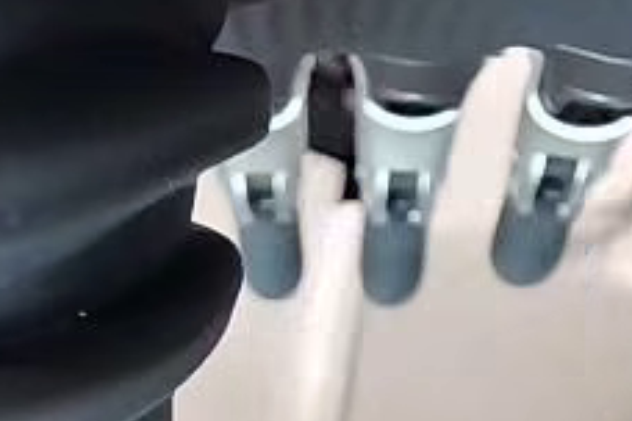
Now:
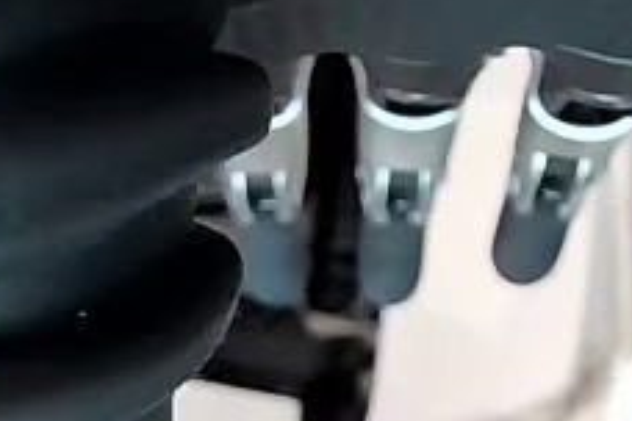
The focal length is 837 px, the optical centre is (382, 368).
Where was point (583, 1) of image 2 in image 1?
on the gripper
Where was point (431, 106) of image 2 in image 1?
on the gripper
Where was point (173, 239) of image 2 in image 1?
on the gripper
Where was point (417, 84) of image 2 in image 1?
on the gripper
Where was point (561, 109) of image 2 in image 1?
on the gripper
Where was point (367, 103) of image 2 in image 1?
on the gripper
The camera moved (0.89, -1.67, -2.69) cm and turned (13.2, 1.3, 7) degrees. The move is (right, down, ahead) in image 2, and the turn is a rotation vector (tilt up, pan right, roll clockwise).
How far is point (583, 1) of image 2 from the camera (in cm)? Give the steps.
Match in image 1: it moves with the camera, so can't triangulate
Estimated depth ≈ 8.0 cm
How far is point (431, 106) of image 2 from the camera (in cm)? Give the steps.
Match in image 1: it moves with the camera, so can't triangulate
Estimated depth ≈ 11.6 cm
